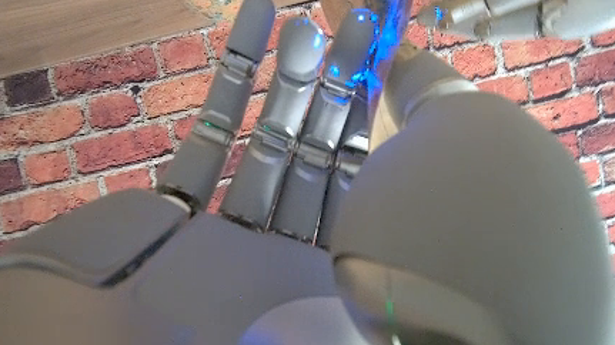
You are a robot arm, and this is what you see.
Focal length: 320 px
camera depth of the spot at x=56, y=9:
16.7 inches
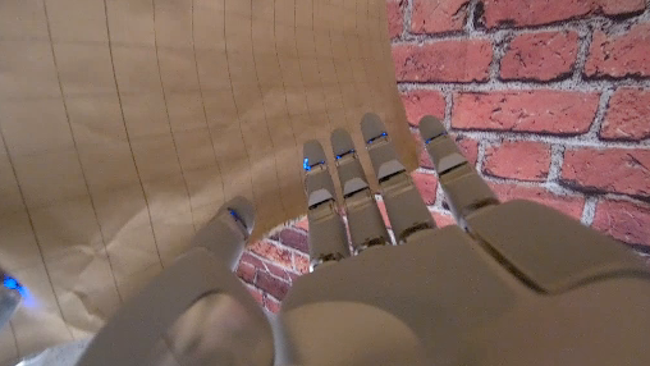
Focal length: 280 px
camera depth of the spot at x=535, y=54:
15.1 inches
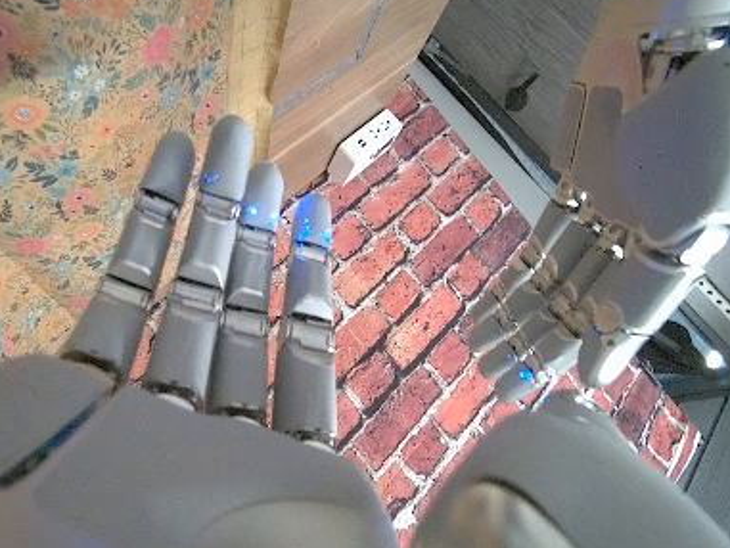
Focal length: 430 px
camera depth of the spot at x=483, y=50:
75.1 inches
